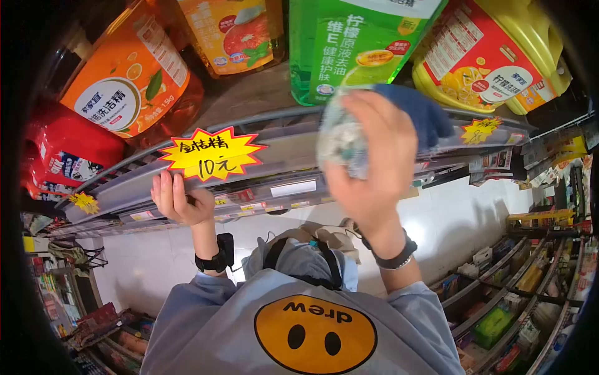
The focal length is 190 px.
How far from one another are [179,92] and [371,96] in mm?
164

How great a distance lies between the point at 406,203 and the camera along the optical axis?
1.485 metres

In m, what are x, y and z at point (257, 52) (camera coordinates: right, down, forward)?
(-0.054, -0.139, 0.146)

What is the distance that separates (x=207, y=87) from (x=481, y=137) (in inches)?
15.74

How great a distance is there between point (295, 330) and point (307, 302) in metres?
0.081

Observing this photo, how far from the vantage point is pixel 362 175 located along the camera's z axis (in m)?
0.148

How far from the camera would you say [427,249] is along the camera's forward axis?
1.508 m

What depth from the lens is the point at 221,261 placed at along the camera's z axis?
0.317 meters

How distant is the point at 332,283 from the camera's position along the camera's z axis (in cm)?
42.1

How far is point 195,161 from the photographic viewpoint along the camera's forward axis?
16.4 centimetres

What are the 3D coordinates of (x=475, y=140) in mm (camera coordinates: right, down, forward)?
(260, -85, 216)

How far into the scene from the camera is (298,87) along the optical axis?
16.7cm

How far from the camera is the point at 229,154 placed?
0.551 ft

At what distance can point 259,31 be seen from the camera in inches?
4.74

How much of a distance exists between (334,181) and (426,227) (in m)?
1.678

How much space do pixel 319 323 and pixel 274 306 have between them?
7.3 centimetres

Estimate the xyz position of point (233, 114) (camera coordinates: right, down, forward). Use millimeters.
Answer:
(-82, -82, 175)
